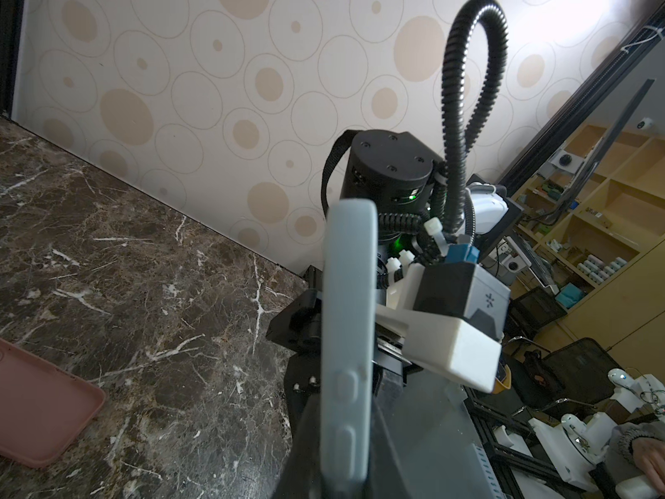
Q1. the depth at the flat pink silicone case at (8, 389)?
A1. Somewhere near 28.8 centimetres.

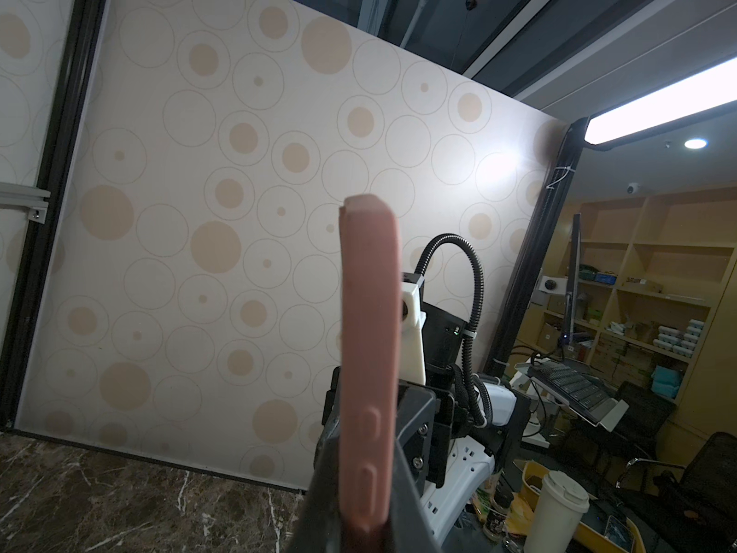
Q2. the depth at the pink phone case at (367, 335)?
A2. Somewhere near 5.7 centimetres.

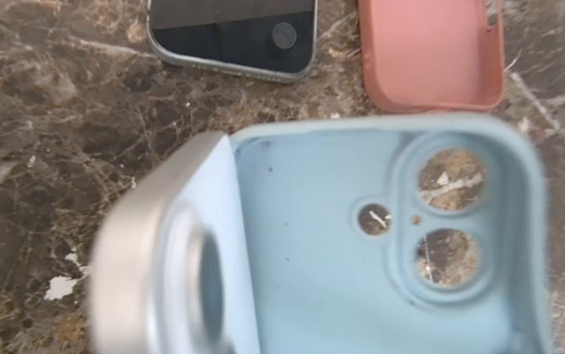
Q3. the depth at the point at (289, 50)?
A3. Somewhere near 16.6 centimetres.

